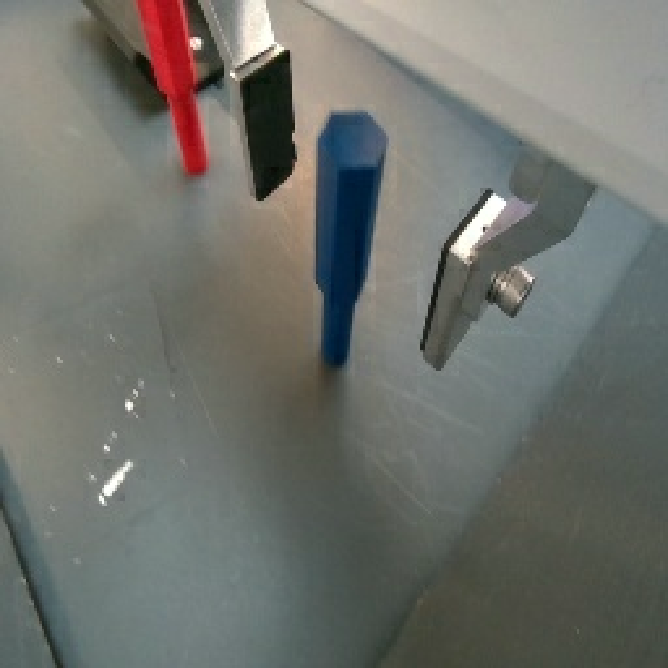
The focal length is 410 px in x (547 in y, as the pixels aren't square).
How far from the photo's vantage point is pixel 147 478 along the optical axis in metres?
0.183

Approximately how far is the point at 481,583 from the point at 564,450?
5.8 centimetres

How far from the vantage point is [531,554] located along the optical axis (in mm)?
147

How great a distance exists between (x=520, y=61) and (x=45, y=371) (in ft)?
0.738

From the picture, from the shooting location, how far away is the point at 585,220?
0.258m

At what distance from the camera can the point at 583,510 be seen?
0.483 ft

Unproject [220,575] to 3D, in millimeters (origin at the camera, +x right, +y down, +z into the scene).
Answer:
(-44, 75, 168)

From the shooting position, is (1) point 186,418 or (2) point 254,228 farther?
(2) point 254,228

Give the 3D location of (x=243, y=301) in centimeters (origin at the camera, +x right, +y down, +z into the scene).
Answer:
(-4.5, -1.3, 22.3)

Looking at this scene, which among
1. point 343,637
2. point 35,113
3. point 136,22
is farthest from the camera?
point 136,22

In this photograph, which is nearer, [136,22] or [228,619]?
[228,619]

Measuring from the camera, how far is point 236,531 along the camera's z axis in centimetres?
17.5

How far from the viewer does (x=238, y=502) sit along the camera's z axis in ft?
0.591

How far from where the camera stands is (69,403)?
196mm

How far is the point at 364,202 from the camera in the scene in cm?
13.3

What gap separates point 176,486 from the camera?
0.182m

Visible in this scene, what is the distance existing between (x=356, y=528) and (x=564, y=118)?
0.485 ft

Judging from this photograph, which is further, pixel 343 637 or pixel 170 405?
pixel 170 405

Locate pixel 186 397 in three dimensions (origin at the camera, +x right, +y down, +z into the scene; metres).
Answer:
(-0.069, 0.024, 0.199)

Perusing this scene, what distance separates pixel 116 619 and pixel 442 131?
0.285m

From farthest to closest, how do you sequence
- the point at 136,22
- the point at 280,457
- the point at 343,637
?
the point at 136,22 > the point at 280,457 > the point at 343,637

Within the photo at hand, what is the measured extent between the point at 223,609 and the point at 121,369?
10.2 centimetres

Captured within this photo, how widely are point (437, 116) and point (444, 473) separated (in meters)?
0.200
